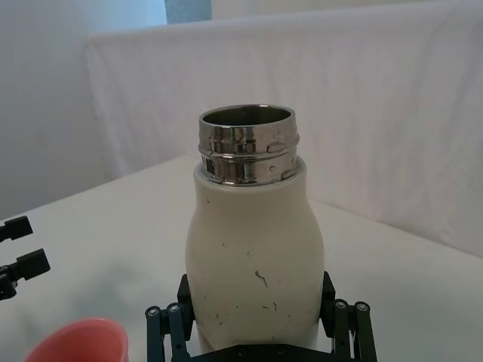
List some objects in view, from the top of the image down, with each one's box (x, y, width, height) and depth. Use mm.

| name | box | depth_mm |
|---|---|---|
| white cloth | [88, 1, 395, 255] | 390 |
| pink cup | [24, 318, 104, 44] | 223 |

